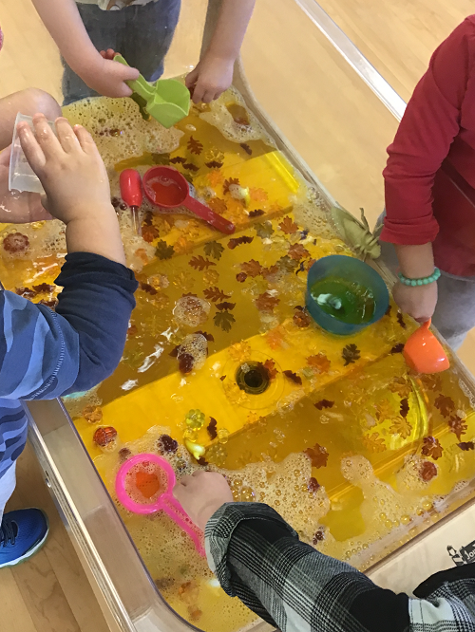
How far does the beaded bracelet lie from the point of view of this shot? A rough figure will do. Answer: 36 inches.
Find the distance between the orange scoop at (425, 351) and the point at (342, 272). A rough figure will do. Answer: 6 inches.
In this picture, how far from the camera is the red scoop at (180, 195)? A rough figure will do. Answer: 40 inches.
Distance of the green sand scoop at (161, 98) from the lens? A rough figure will do. Answer: 37 inches.
depth from camera for the orange scoop at (425, 351)
A rough figure will do. Answer: 37 inches.
For this image, determine the depth of the blue bowl. A rough figure will do. Answer: 38 inches.
the depth at the point at (342, 272)? A rough figure will do. Answer: 38 inches.
between the point at (237, 160) and the point at (154, 343) which is further from camera Answer: The point at (237, 160).
